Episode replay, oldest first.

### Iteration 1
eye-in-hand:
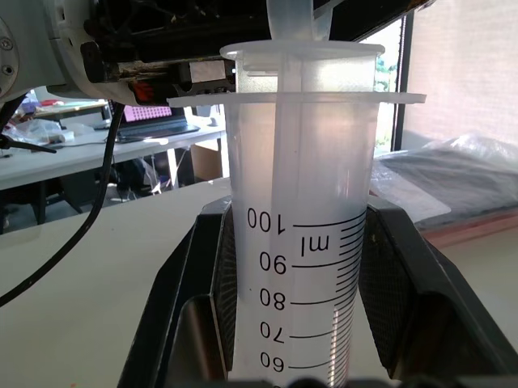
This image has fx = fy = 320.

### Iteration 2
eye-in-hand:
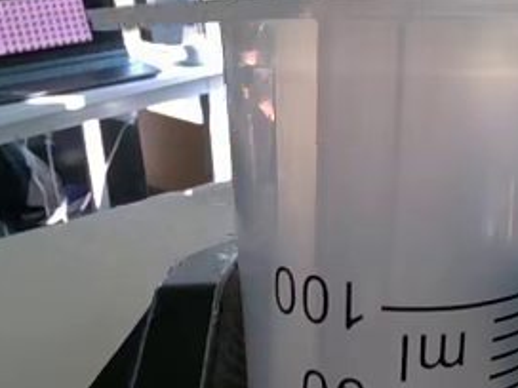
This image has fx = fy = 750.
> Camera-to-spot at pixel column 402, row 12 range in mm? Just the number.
64
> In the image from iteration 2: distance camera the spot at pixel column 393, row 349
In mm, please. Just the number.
70
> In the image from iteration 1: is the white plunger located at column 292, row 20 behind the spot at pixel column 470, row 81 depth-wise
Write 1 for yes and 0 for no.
0
